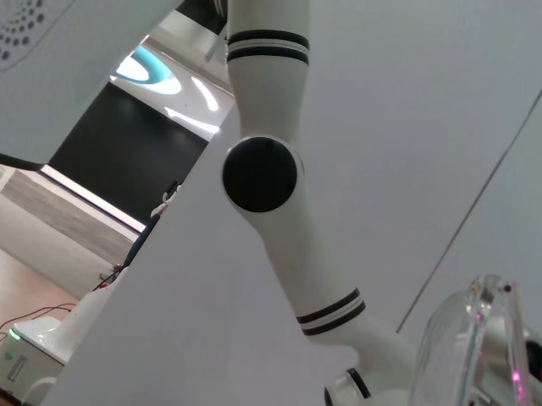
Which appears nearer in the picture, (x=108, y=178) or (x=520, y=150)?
(x=520, y=150)

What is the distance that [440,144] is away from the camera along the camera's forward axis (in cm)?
73.8

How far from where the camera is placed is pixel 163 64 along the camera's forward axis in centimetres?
435.4

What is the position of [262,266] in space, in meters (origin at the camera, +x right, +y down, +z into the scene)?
(-0.021, 0.089, 0.732)

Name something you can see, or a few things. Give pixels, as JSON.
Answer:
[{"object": "glasses", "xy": [475, 348]}]

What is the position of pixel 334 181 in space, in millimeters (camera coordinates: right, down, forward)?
(83, -34, 739)

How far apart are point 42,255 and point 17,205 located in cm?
86.2

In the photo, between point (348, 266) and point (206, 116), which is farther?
point (206, 116)

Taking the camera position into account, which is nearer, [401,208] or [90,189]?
[401,208]

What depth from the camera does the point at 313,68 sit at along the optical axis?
761 millimetres

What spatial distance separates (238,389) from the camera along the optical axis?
2.354ft

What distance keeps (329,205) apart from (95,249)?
340.2 centimetres

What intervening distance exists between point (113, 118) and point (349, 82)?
4263 millimetres

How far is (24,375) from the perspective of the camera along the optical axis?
5.795 ft

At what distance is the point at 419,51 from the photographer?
75.3cm

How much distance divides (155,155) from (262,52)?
14.023 ft

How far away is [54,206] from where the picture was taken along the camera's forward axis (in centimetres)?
402.7

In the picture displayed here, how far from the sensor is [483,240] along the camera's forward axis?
722 mm
